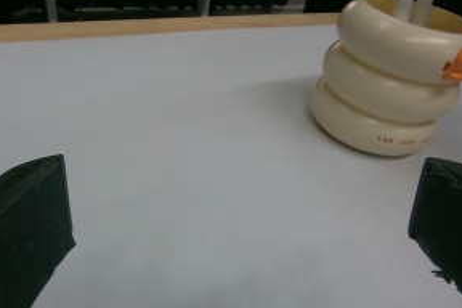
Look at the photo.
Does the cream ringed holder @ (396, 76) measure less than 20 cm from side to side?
yes
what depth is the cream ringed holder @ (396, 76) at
about 23.3 cm
